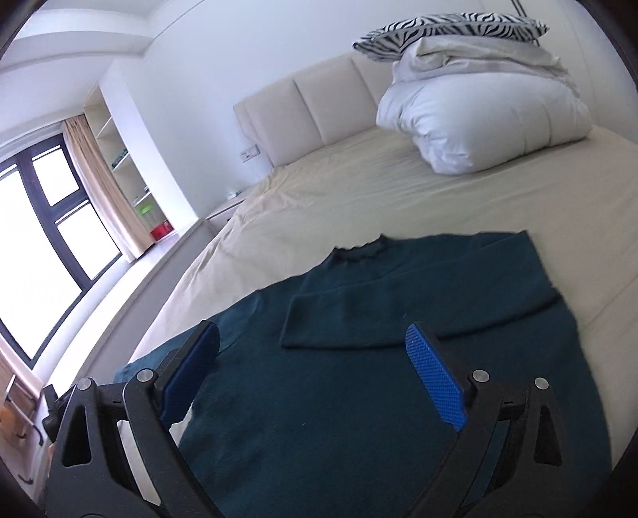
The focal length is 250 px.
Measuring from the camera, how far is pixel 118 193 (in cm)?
216.8

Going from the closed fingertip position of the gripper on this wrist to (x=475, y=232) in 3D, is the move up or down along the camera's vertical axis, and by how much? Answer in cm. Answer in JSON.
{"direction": "up", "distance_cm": 7.8}

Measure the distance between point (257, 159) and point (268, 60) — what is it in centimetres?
103.7

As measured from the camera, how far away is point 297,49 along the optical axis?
1.643 m

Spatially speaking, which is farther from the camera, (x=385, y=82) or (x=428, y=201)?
(x=385, y=82)

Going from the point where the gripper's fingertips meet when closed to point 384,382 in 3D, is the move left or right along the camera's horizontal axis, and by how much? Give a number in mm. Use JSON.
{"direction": "right", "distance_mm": 78}

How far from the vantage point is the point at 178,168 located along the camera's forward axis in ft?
7.034

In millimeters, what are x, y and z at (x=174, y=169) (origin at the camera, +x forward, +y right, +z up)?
(2103, -1408, 885)

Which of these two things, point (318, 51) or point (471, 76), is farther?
point (318, 51)

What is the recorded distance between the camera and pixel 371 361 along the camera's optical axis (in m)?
0.272

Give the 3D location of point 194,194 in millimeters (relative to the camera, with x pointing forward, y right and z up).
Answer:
(2291, -1239, 650)

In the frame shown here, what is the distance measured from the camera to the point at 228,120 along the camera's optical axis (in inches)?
81.83

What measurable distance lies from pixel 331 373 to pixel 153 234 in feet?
9.944

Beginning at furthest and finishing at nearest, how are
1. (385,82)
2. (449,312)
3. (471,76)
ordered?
1. (385,82)
2. (471,76)
3. (449,312)

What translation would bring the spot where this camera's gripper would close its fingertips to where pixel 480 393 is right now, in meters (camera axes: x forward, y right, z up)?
(-0.074, 0.051, -0.006)

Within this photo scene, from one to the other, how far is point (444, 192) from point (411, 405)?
0.455m

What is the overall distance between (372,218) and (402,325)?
299 millimetres

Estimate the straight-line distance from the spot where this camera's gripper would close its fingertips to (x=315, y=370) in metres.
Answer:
0.192

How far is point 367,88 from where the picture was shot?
56.32 inches

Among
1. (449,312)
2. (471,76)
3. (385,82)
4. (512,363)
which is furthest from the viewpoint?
(385,82)

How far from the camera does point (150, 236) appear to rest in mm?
2508

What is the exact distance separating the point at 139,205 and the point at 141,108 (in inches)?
47.75

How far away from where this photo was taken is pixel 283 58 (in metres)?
1.701

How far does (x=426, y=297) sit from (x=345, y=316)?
0.117 m

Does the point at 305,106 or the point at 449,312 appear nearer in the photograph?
the point at 449,312

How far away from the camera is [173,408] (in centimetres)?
6.1

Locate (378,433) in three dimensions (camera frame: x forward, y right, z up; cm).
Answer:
(19.5, 6.5, -17.9)
